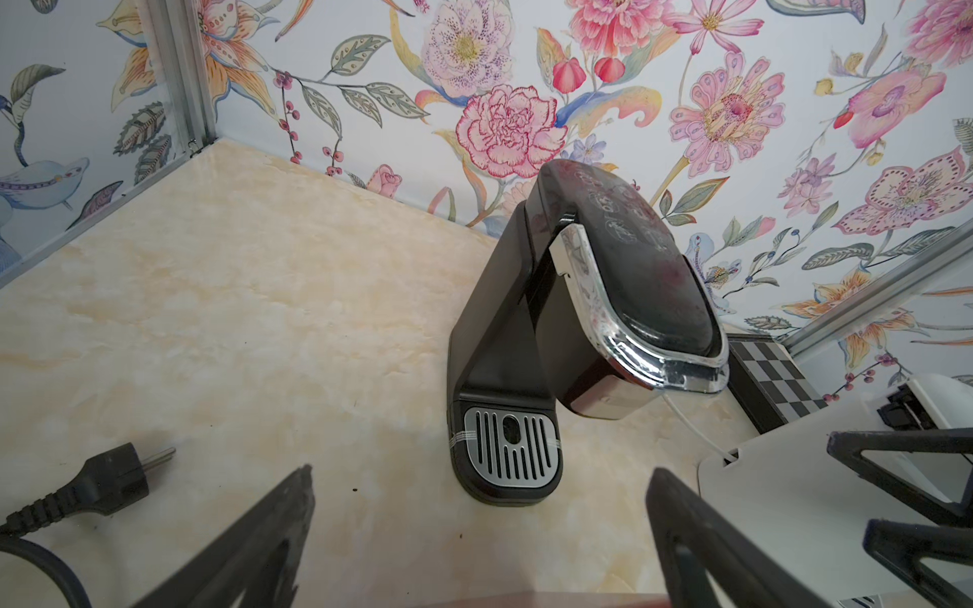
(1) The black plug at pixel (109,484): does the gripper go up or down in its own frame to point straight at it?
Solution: down
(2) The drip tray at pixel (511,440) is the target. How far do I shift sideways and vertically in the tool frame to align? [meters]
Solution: right: 0.030 m, down: 0.188 m
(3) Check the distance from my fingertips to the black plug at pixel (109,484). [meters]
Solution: 0.272 m
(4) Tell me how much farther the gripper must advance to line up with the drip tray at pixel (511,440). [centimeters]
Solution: 18.3 cm
